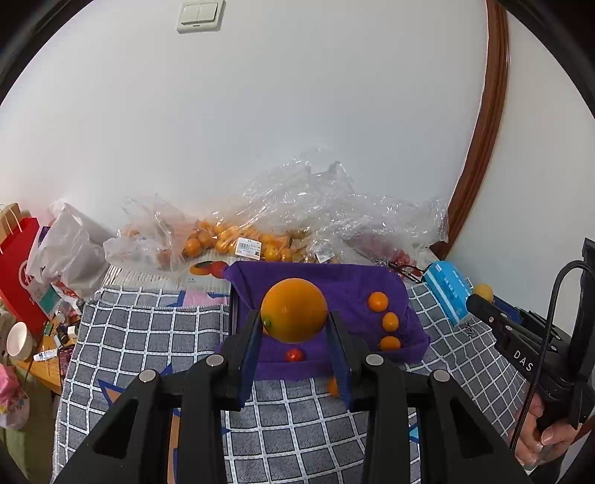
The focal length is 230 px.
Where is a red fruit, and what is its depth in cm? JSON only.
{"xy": [294, 355], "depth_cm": 30.3}
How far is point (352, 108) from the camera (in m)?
0.409
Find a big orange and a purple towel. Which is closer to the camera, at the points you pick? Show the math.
Big orange: at (294, 309), depth ≈ 10.5 cm
Purple towel: at (346, 286), depth ≈ 44.8 cm
Depths: 10.5 < 44.8
Closer: big orange
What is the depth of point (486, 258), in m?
0.519
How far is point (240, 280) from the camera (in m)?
0.387
